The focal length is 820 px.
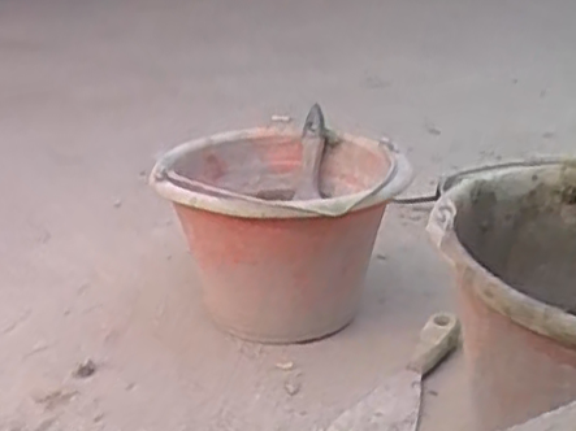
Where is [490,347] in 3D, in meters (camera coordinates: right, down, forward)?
(0.130, 0.084, 0.523)

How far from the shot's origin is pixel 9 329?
0.824 m

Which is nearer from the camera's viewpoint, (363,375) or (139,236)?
(363,375)

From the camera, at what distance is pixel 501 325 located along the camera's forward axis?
494 millimetres

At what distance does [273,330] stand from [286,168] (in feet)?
0.640

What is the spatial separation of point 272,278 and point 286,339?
0.074 m

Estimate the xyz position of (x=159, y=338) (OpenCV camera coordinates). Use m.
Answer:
(-0.124, 0.119, 0.790)

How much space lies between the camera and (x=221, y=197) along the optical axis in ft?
2.275

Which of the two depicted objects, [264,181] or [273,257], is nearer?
[273,257]

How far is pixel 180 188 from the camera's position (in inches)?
28.10

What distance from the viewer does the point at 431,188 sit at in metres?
1.076

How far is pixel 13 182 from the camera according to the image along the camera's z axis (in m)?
1.185

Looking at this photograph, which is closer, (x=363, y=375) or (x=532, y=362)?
(x=532, y=362)

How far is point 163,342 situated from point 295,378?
0.137 m

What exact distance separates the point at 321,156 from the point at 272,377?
26.0cm

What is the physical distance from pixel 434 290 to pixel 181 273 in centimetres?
27.8

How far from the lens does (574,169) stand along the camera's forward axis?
2.328 feet

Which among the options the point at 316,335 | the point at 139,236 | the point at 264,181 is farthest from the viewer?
the point at 139,236

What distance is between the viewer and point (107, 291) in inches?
35.34

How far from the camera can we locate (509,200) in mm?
672

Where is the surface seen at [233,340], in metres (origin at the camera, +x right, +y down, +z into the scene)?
(-0.053, 0.122, 0.793)

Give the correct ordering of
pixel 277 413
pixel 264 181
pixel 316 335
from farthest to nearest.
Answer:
pixel 264 181 > pixel 316 335 > pixel 277 413

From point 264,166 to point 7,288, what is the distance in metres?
0.321
